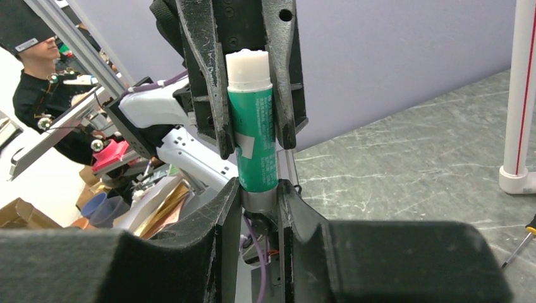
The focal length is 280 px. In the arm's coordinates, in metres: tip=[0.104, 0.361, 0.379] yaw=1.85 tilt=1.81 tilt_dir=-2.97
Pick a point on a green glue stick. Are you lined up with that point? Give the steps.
Green glue stick: pixel (248, 63)
Going straight down, the gripper lands at: (262, 184)
Offset right in the image ≈ 0.024 m (measured parallel to the ground, though from here the point appears left of the landing spot)
Offset up in the image ≈ -0.004 m
Image right, in the arm's axes = (cos(yaw), sin(yaw)) = (cos(1.85), sin(1.85)) = (-0.276, 0.961)
Image up, in the arm's axes = (-sin(yaw), cos(yaw)) = (-0.961, -0.276)
Move = offset right × image right + offset up × image up = 0.024 × (-0.276, 0.961) + (-0.004) × (-0.961, -0.276) = (-0.003, 0.024) m
Target = tip + move = (0.104, 0.361) + (-0.003, 0.024) = (0.101, 0.385) m
Distance to move = √((-0.003)² + 0.024²) = 0.024 m
Lined up (within 0.02 m)? 0.024 ≥ 0.02, so no
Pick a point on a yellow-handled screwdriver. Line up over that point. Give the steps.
Yellow-handled screwdriver: pixel (519, 247)
Going straight down, the gripper lands at: (262, 184)
Offset right in the image ≈ 0.230 m
Offset up in the image ≈ 0.125 m (measured parallel to the ground, though from here the point appears below the landing spot)
Image right, in the arm's axes = (cos(yaw), sin(yaw)) = (cos(1.85), sin(1.85)) = (-0.276, 0.961)
Image up, in the arm's axes = (-sin(yaw), cos(yaw)) = (-0.961, -0.276)
Move = offset right × image right + offset up × image up = 0.230 × (-0.276, 0.961) + 0.125 × (-0.961, -0.276) = (-0.184, 0.187) m
Target = tip + move = (0.104, 0.361) + (-0.184, 0.187) = (-0.080, 0.548) m
Distance to move = √((-0.184)² + 0.187²) = 0.262 m
Lined up already (within 0.02 m)? 0.262 ≥ 0.02, so no
